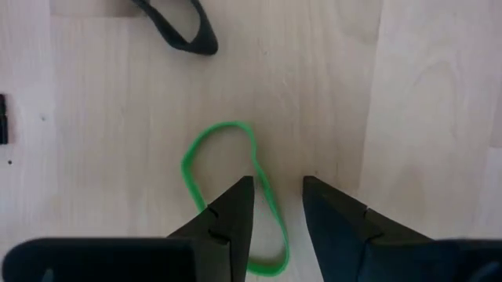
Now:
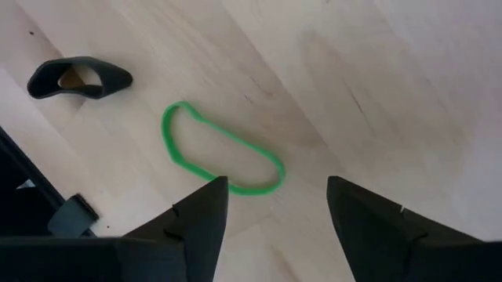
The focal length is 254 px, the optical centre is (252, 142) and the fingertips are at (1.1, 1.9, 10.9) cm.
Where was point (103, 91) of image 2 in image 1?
[185, 46]
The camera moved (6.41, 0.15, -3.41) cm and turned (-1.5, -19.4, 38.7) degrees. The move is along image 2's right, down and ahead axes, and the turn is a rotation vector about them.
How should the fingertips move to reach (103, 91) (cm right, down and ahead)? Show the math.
Same point in image 1: (185, 46)
Lens distortion: small
Without the rotation = (185, 46) rotated by (1.5, 19.4, -38.7) degrees = (222, 78)
Shift in x = 222 - 103 = 119 px
Pixels from centre = 222 - 252 = -30 px
Depth = (focal length * move right - pixels from centre * move ahead) / shift = (254 * 6.41 - (-30) * (-3.41)) / 119 = (1628.14 - 102.3) / 119 = 1525.84 / 119 = 12.8 cm
Right of the camera = (x - centre x) * depth / focal length = (103 - 252) * 12.8 / 254 = -7.5 cm
Down from the camera = (y - centre y) * depth / focal length = (91 - 142) * 12.8 / 254 = -2.6 cm
Offset = (right, down, depth) - fingertips = (-7.5, -2.6, 12.8) - (1.1, 1.9, 10.9) = (-8.6, -4.5, 1.9) cm
Between the fingers? no
